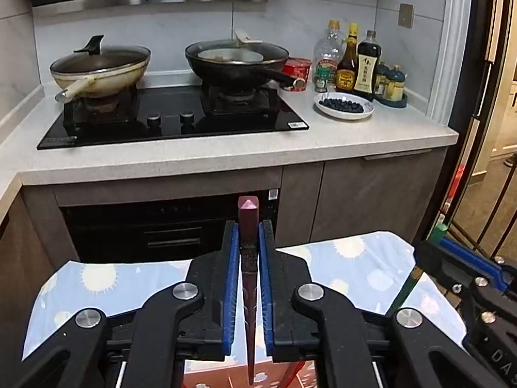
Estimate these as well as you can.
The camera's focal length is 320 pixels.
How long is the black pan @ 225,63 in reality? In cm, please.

27.6 centimeters

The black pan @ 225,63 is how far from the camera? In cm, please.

85.4 centimeters

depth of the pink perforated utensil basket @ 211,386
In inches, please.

9.5 inches

